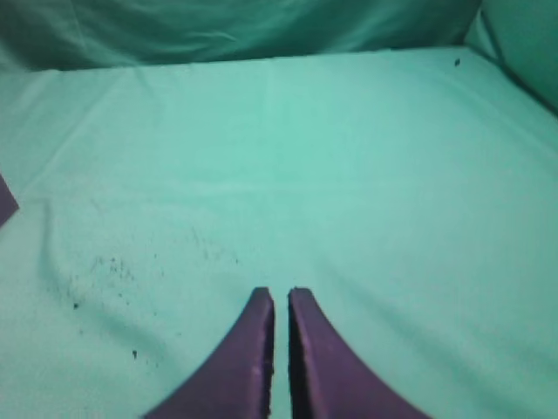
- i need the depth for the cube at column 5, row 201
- 0.383m
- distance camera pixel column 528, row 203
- 0.345m
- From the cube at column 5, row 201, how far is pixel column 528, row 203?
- 0.444m
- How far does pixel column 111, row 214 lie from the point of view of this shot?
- 0.380m
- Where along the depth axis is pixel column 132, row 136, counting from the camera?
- 0.496m
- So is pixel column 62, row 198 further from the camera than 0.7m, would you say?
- no
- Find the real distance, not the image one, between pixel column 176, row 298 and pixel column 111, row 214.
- 0.127m
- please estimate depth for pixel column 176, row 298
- 0.296m
